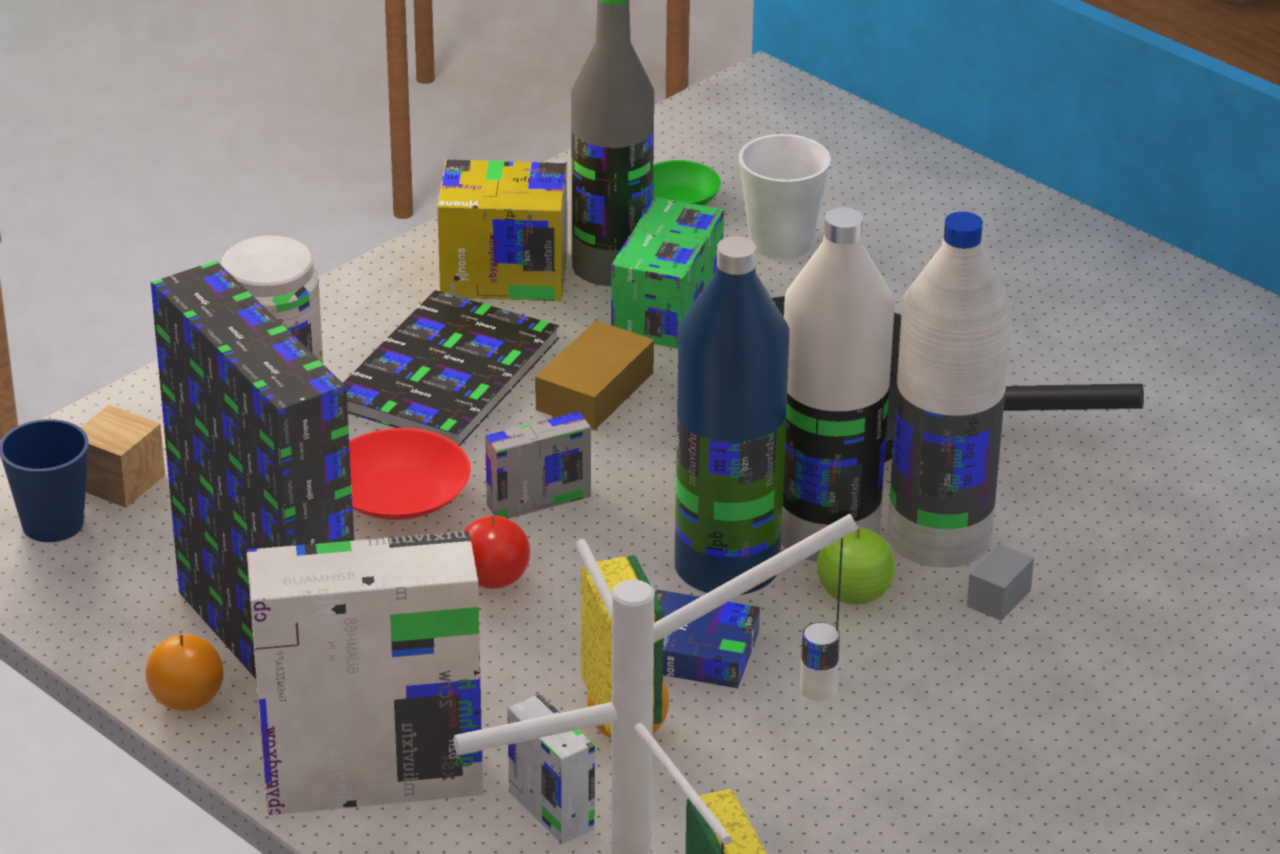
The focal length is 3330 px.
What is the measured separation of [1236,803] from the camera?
2.532m

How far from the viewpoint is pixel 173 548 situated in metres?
2.777

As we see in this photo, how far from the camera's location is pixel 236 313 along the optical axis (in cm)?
251.6

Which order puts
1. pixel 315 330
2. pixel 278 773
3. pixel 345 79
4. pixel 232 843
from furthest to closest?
pixel 345 79
pixel 232 843
pixel 315 330
pixel 278 773

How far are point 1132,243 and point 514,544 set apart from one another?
785mm

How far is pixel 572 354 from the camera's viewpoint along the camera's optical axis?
9.681 ft

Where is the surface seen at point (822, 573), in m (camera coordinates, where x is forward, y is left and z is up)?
(2.704, -0.148, -0.119)

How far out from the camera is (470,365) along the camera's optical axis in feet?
9.756

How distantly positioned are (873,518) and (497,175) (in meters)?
0.545

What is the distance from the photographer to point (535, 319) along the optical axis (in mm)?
3035

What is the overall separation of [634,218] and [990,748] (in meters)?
0.714

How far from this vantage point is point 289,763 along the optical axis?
2.484 metres

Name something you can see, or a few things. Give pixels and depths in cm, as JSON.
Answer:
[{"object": "box", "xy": [538, 465], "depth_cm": 279.5}]

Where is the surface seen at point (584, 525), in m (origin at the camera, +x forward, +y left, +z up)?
(2.808, 0.047, -0.083)

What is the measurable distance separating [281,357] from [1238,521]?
0.858 meters

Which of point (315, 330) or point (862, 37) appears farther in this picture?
point (862, 37)

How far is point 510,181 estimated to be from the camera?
120.74 inches

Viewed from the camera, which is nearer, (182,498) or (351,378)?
(182,498)
